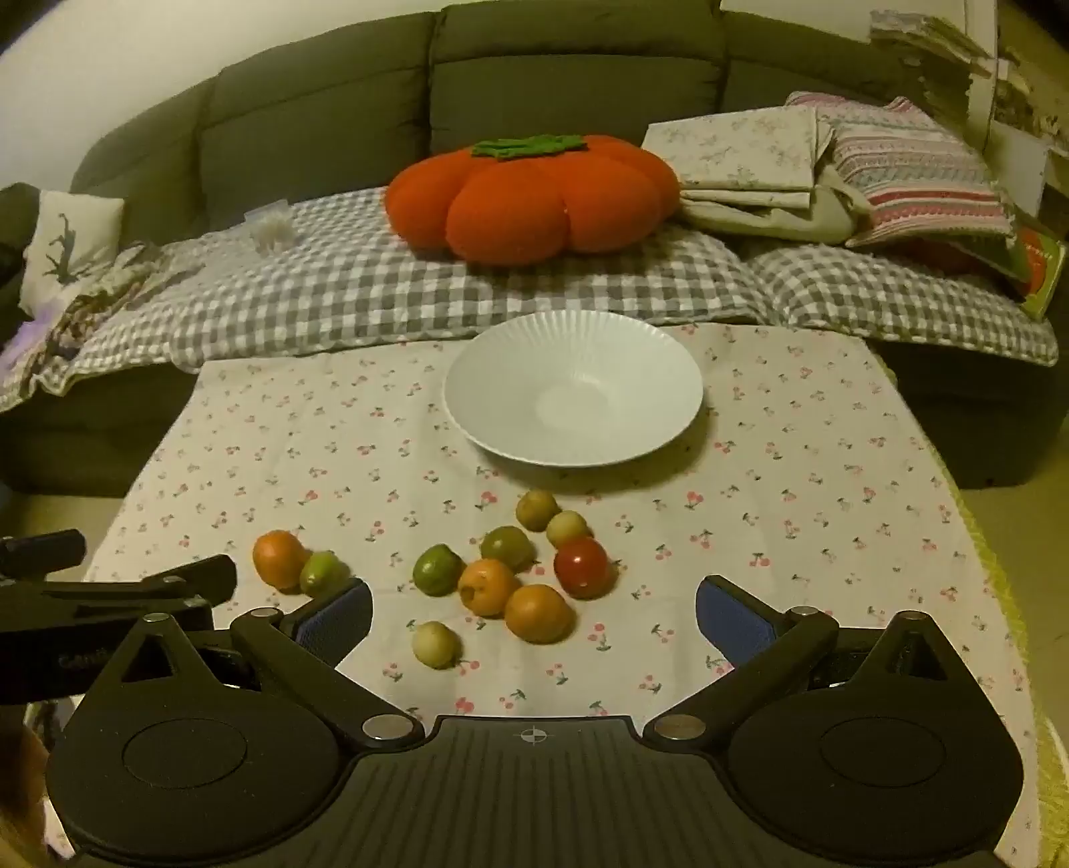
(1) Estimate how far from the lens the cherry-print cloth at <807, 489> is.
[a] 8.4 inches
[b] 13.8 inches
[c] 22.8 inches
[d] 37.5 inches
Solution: [b] 13.8 inches
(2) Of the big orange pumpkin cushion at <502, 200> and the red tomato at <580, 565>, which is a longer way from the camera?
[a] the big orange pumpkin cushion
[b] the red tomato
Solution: [a] the big orange pumpkin cushion
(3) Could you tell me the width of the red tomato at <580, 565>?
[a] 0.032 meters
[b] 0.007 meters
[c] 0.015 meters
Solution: [a] 0.032 meters
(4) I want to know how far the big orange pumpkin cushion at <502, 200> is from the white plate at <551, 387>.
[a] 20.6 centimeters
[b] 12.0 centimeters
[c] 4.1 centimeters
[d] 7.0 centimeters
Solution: [a] 20.6 centimeters
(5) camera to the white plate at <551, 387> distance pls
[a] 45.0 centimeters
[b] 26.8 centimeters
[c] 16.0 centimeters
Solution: [a] 45.0 centimeters
